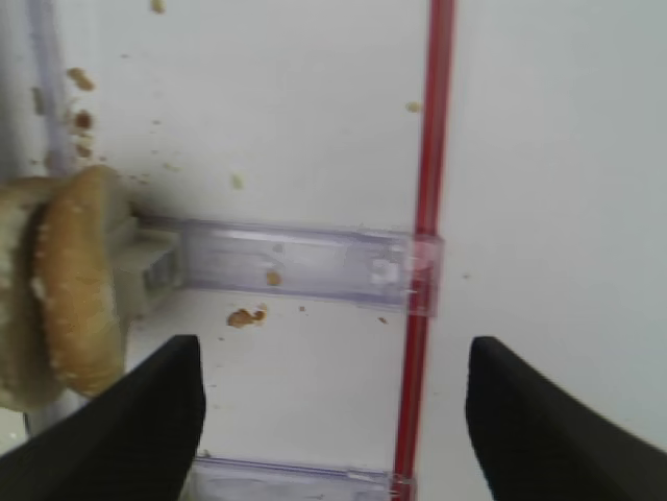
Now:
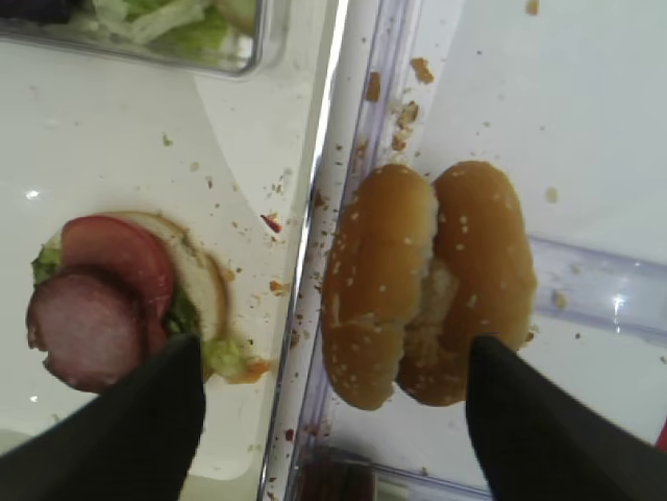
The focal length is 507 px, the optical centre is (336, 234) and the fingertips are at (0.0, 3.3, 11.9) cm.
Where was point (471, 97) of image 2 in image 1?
[134, 99]
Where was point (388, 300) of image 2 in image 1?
out of view
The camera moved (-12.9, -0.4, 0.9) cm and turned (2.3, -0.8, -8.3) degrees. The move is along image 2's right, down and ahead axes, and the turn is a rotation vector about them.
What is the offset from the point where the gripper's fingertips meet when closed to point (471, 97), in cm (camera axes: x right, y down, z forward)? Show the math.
Match in image 1: (134, 99)
Lens distortion: small
With the camera's turn undone = (134, 99) rotated by (-2.3, 0.8, 8.3) degrees = (164, 94)
Parallax in x = 164 - 471 = -307 px
Pixels from centre = 164 - 336 = -172 px
Depth = (focal length * move right - pixels from centre * move ahead) / parallax = (507 * (-12.9) - (-172) * 0.9) / (-307) = (-6540.3 - (-154.8)) / (-307) = -6385.5 / (-307) = 20.8 cm
Right of the camera = (x - centre x) * depth / focal length = (471 - 336) * 20.8 / 507 = 5.5 cm
Down from the camera = (y - centre y) * depth / focal length = (97 - 234) * 20.8 / 507 = -5.6 cm
Offset = (right, down, depth) - fingertips = (5.5, -5.6, 20.8) - (0.0, 3.3, 11.9) = (5.5, -8.9, 8.9) cm
Between the fingers? no
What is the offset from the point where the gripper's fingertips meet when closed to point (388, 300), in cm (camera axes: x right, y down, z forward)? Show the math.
Match in image 1: out of view, so can't triangulate
Depth ≈ 14.4 cm
Right of the camera = (x - centre x) * depth / focal length = (388 - 336) * 14.4 / 507 = 1.5 cm
Down from the camera = (y - centre y) * depth / focal length = (300 - 234) * 14.4 / 507 = 1.9 cm
Offset = (right, down, depth) - fingertips = (1.5, 1.9, 14.4) - (0.0, 3.3, 11.9) = (1.5, -1.4, 2.5) cm
Between the fingers? no
